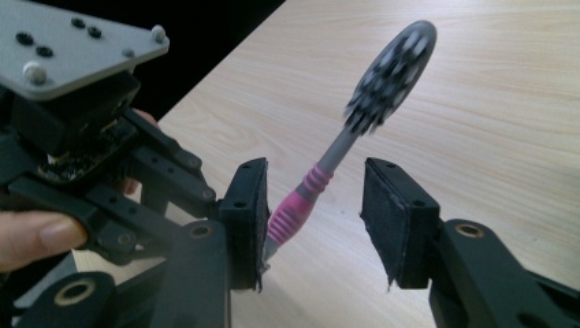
What distance is the surface at (506, 36) from the camera at? [metres] -> 0.293 metres
From the camera, how far is the surface at (49, 108)? [metres] -> 0.115 metres
does the surface at (508, 159) sit closer to the lens than the surface at (441, 122) does -> Yes
Check whether the distance from the camera to the surface at (480, 55) is below 0.1 metres. -> No
What's the range from the camera to the surface at (478, 151)? [metres] -> 0.236 metres
Distance from camera to the surface at (308, 233): does it exceed 0.18 metres? -> Yes
